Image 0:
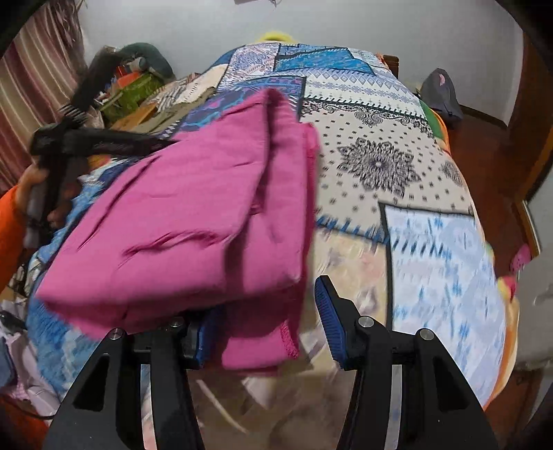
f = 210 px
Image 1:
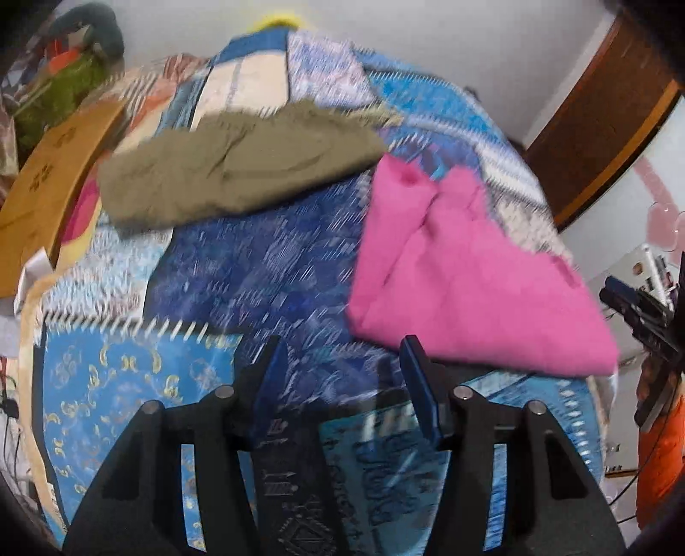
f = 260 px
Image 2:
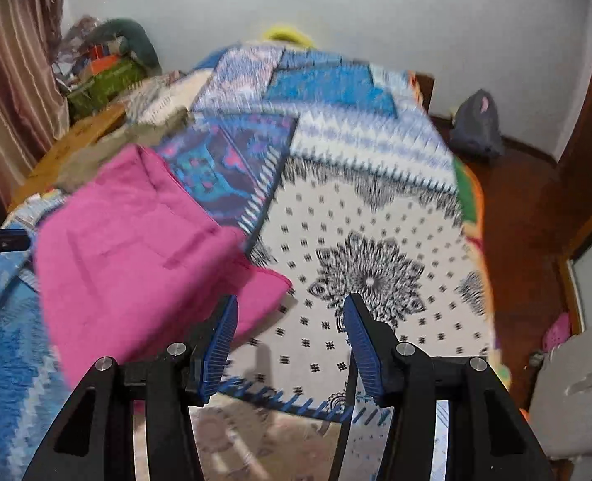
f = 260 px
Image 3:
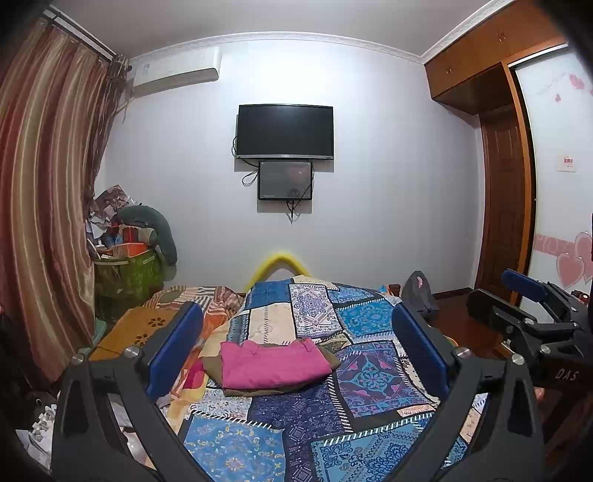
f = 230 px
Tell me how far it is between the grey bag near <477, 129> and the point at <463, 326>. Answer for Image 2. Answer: 135.2 cm.
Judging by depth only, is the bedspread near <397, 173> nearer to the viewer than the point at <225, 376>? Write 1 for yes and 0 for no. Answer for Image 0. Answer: 0
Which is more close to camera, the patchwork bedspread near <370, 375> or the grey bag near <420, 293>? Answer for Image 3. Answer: The patchwork bedspread.
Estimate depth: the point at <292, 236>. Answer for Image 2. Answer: 24.6 cm.
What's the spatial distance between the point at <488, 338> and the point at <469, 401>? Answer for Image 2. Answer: 18.4 cm.
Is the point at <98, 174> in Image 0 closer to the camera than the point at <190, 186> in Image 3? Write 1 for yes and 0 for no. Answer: 1
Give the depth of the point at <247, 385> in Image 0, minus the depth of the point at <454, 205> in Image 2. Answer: -17.4 cm.
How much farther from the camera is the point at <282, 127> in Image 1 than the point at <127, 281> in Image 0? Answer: 22.0 cm.
